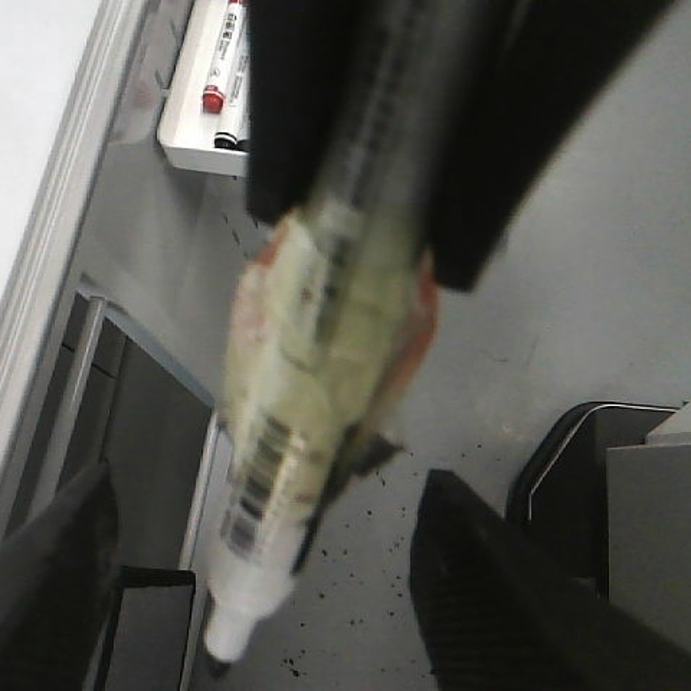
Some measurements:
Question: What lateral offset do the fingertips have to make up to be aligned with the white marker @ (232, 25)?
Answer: 17 mm to the left

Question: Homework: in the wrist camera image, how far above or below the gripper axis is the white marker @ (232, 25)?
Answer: 87 mm up

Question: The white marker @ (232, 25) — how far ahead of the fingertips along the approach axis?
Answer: 420 mm

